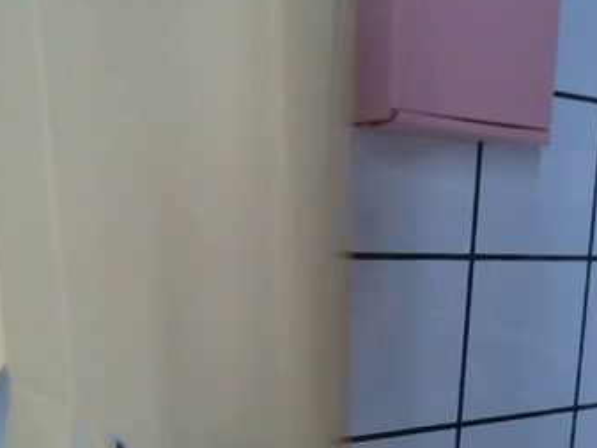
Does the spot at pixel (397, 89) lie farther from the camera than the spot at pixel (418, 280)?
no
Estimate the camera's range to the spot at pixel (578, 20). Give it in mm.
431 millimeters or so.
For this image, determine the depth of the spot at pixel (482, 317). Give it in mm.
About 410 millimeters.
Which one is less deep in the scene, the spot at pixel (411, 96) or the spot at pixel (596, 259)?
The spot at pixel (411, 96) is closer.
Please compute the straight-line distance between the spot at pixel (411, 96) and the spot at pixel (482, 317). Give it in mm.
Around 152 millimeters.
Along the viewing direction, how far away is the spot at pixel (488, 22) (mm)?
About 344 millimeters.
